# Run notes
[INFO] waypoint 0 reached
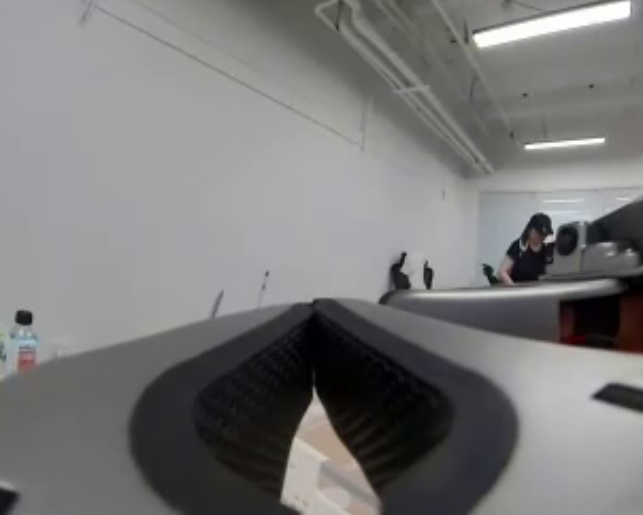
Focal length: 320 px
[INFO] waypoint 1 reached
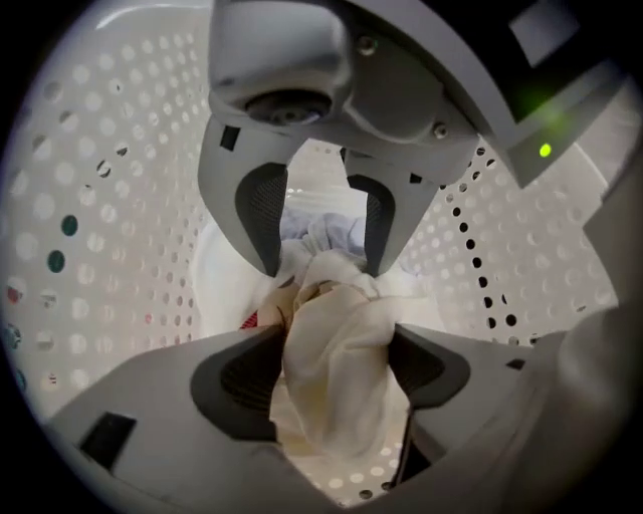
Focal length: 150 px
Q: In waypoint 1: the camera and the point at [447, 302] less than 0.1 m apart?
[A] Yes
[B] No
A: [B]
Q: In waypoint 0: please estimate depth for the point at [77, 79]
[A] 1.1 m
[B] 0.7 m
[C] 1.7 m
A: [A]
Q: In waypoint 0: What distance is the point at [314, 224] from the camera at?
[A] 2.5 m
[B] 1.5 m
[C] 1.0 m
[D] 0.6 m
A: [A]
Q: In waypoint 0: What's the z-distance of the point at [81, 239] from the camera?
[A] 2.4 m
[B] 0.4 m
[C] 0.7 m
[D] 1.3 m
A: [D]
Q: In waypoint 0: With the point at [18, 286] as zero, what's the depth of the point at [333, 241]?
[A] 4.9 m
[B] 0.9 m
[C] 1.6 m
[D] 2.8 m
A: [C]
